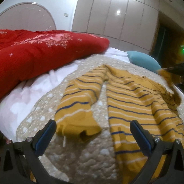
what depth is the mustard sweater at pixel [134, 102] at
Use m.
0.263 m
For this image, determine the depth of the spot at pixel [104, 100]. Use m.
0.252 m
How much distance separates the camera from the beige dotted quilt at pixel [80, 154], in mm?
122 mm
